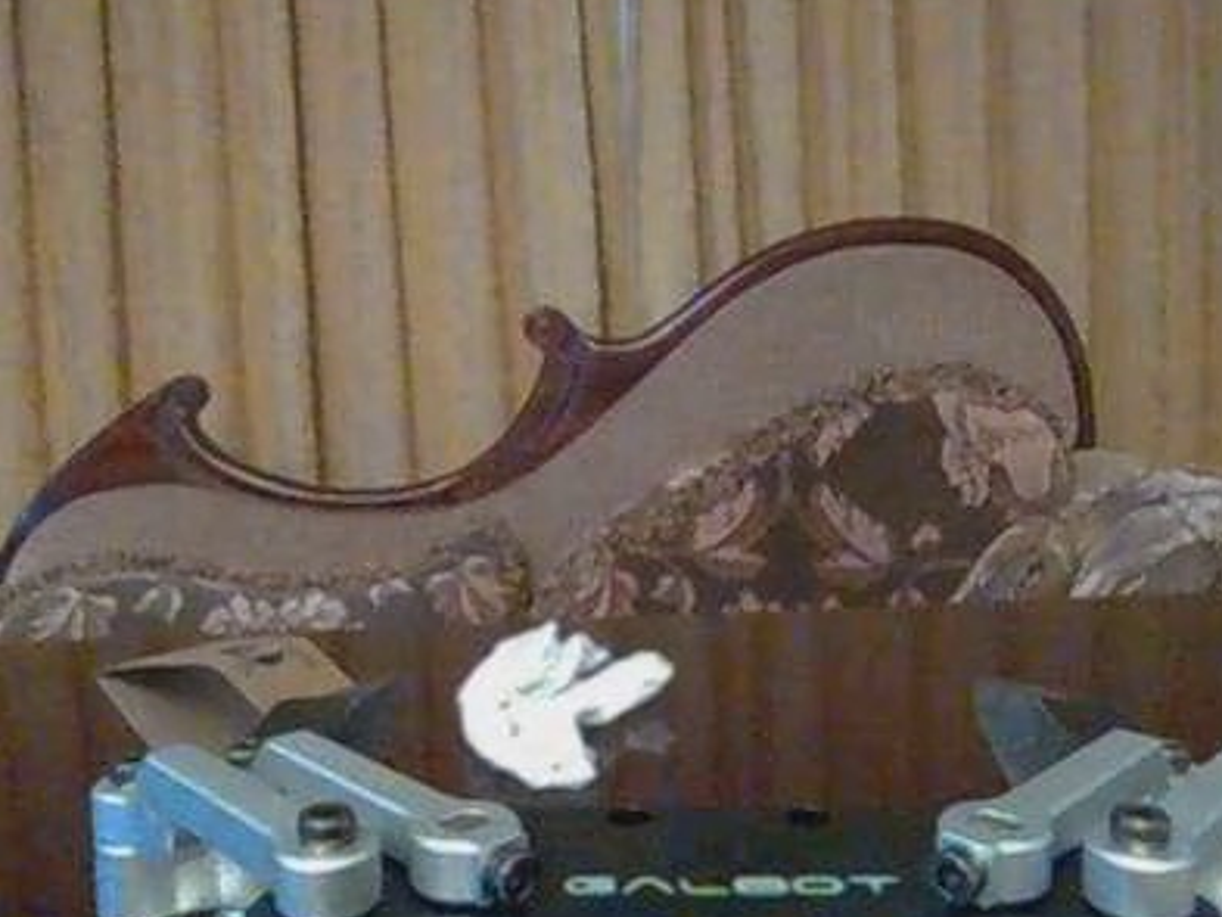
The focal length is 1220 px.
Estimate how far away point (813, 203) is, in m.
2.323
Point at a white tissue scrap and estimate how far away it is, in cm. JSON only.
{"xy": [542, 685], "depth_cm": 49.2}
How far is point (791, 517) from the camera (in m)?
1.548
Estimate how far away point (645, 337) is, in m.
1.854
